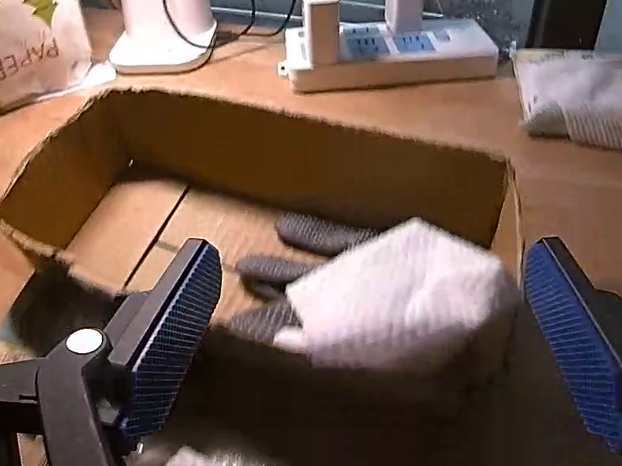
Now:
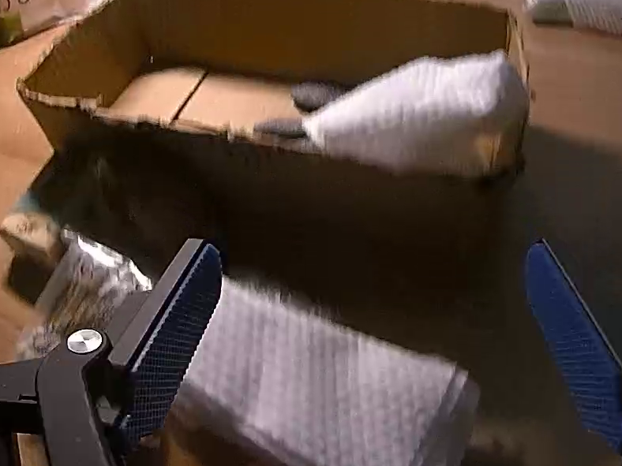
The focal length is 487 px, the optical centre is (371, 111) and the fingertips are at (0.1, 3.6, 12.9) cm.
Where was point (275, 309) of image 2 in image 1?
out of view
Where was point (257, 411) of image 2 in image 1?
out of view
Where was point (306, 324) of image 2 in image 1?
out of view
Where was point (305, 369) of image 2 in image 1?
out of view
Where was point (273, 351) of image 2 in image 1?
out of view
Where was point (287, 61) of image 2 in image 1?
[272, 186]
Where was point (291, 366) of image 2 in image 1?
out of view
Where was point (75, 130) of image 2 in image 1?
[53, 269]
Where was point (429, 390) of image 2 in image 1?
out of view
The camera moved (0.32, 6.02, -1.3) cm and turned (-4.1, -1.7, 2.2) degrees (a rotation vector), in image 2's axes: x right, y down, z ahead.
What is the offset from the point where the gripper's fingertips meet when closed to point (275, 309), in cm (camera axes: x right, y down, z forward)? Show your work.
Match in image 1: out of view, so can't triangulate
Depth by eye: about 14.9 cm
Right of the camera: about -3.2 cm
Down from the camera: about 6.6 cm
Offset = (right, down, depth) - fingertips = (-3.2, 6.6, 14.9) - (0.1, 3.6, 12.9) = (-3.3, 3.0, 2.0) cm
Would the fingertips close on that exact spot? no
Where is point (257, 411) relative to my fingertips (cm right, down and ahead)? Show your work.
Match in image 1: out of view, so can't triangulate
Depth by eye: about 11.9 cm
Right of the camera: about -3.3 cm
Down from the camera: about 8.7 cm
Offset = (right, down, depth) - fingertips = (-3.3, 8.7, 11.9) - (0.1, 3.6, 12.9) = (-3.4, 5.1, -1.0) cm
Would the fingertips close on that exact spot? no
